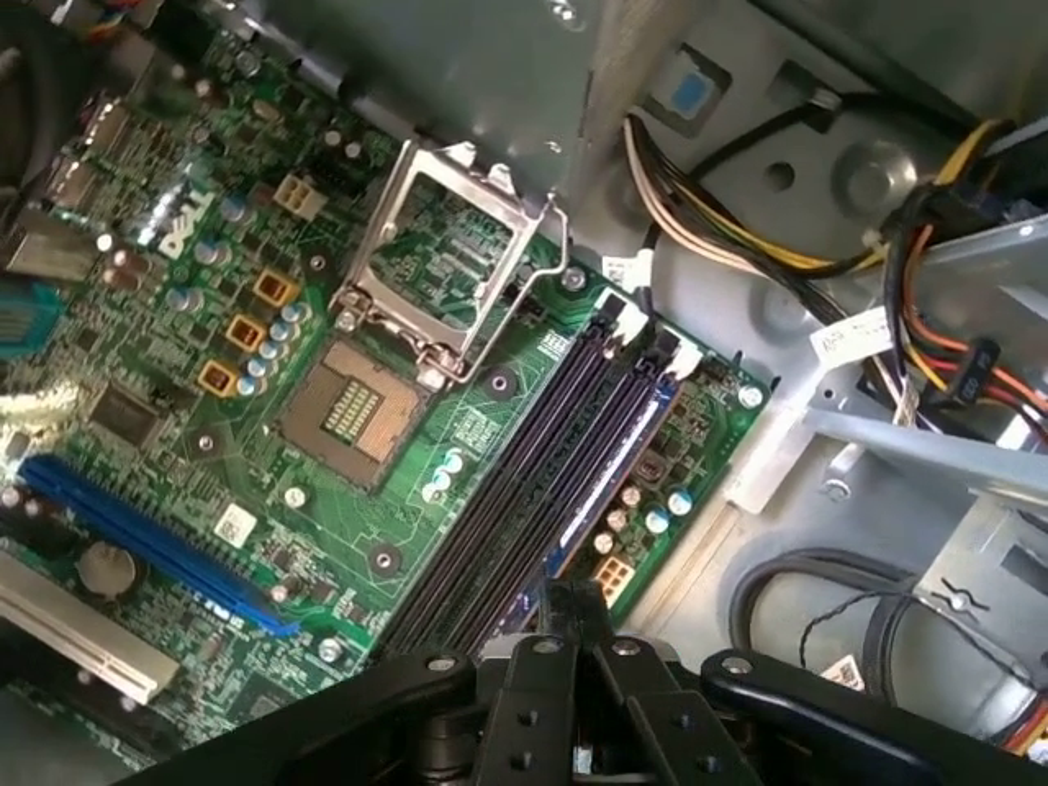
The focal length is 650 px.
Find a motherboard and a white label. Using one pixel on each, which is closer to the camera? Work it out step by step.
Motherboard: pixel (325, 400), depth: about 22.2 cm
White label: pixel (860, 336), depth: about 19.2 cm
Comparison: 19.2 < 22.2
Closer to the camera: white label
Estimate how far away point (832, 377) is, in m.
0.224
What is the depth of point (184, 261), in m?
0.223
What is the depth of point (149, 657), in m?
0.227
